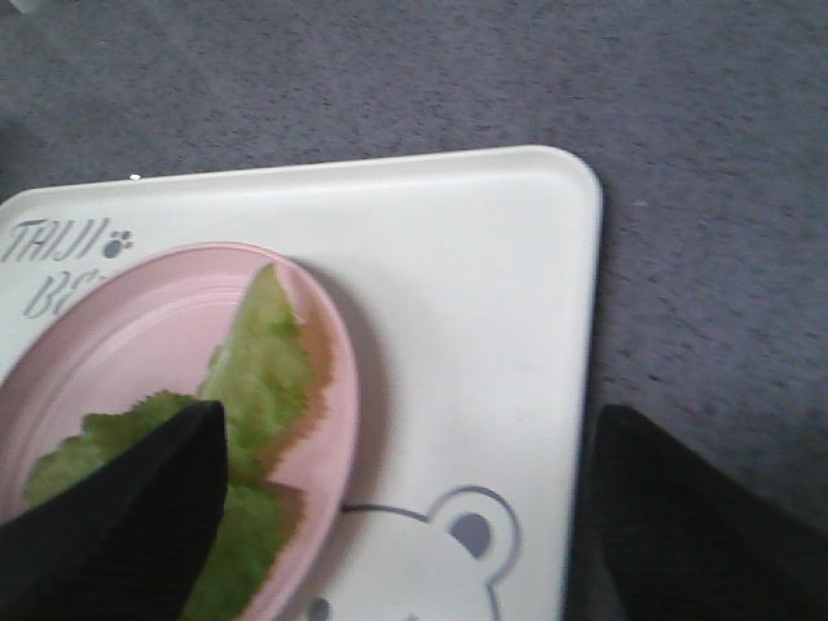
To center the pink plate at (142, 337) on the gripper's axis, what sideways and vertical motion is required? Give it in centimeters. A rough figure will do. Left 14 centimetres, down 7 centimetres.
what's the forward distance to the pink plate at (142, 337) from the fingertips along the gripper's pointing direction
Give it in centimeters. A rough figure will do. 21 centimetres.
